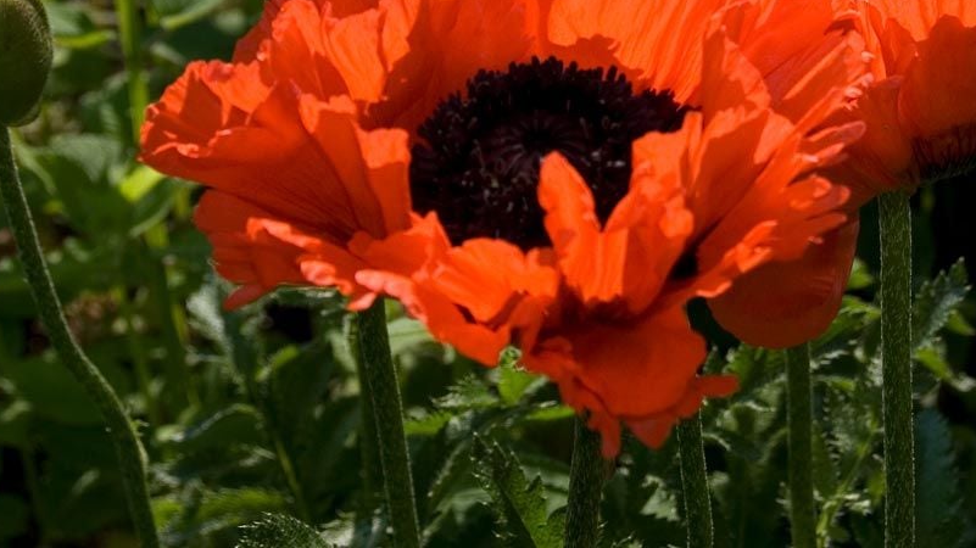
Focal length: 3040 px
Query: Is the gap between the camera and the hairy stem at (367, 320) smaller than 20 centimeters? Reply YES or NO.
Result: NO.
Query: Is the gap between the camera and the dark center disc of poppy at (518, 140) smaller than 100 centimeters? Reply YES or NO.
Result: YES.
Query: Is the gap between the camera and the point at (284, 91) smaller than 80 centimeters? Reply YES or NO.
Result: YES.
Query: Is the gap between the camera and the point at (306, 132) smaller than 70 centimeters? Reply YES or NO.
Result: YES.
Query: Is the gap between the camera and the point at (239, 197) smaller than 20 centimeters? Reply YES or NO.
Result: NO.
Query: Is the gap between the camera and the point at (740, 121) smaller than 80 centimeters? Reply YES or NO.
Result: YES.
